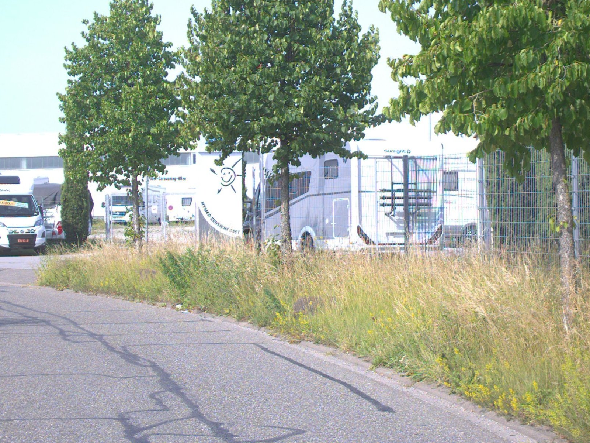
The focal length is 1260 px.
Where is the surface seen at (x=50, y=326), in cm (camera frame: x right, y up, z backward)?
(-294, -125, -1514)

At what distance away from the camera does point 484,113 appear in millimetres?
10398

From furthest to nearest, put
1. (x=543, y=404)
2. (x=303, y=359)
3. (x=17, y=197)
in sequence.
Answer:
1. (x=17, y=197)
2. (x=303, y=359)
3. (x=543, y=404)

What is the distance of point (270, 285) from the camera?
1629 centimetres

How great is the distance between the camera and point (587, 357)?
7.90 meters

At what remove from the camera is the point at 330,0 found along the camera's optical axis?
17.4 meters

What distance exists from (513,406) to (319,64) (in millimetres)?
9488

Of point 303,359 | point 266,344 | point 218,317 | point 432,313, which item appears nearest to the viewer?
point 432,313

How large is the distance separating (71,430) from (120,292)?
1388 centimetres

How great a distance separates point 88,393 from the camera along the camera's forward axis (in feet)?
31.7

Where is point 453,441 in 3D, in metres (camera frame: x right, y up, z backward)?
(0.98, -1.35, -7.82)

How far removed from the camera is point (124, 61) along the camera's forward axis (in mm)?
24503

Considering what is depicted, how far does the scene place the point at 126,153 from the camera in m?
24.5

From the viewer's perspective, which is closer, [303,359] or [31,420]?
[31,420]

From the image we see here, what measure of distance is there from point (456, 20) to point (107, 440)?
4589 millimetres

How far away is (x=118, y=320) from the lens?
15.9 metres

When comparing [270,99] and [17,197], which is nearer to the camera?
[270,99]

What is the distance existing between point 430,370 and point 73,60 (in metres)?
15.7

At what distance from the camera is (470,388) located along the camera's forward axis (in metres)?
9.24

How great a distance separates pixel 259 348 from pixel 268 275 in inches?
163

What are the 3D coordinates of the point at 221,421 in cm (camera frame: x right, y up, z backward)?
(-49, -134, -851)

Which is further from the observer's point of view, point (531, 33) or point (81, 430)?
point (531, 33)

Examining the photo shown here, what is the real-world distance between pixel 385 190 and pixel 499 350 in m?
17.7
